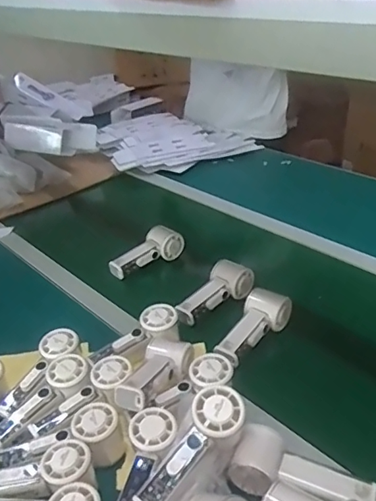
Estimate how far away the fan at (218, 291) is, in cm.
89.9
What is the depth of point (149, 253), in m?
1.008
